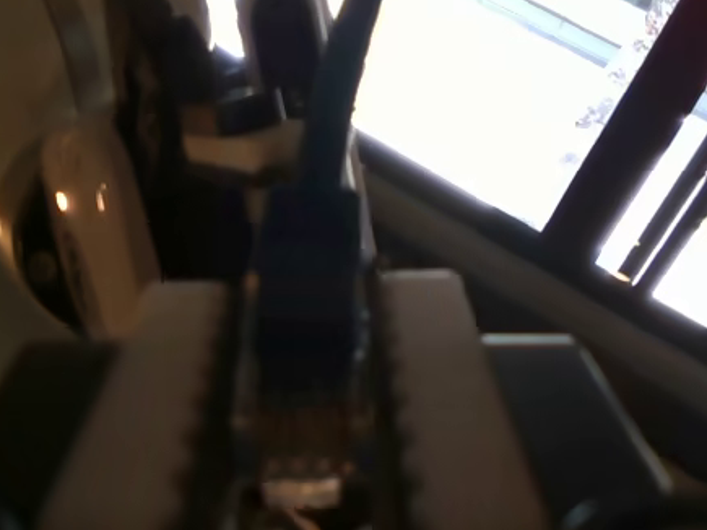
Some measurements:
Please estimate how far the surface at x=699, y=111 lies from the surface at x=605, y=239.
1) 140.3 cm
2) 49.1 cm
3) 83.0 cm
2)
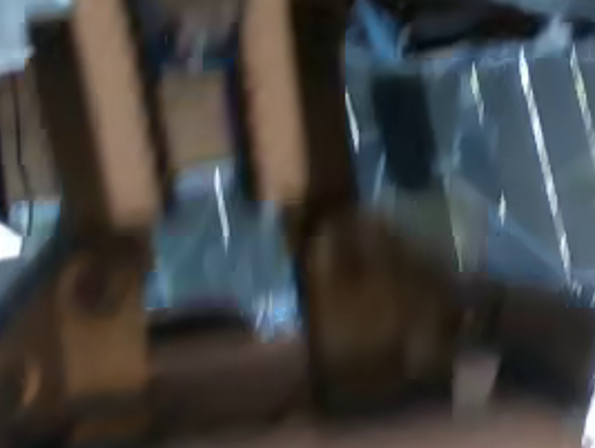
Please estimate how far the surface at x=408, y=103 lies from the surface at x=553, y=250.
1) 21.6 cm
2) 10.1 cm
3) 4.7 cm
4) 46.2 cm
4)
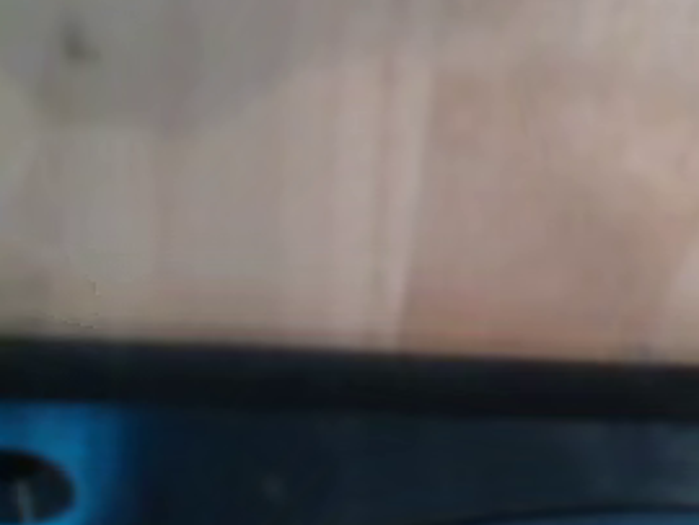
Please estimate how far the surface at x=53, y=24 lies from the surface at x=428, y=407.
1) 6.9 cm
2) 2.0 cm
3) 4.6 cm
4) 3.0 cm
3)
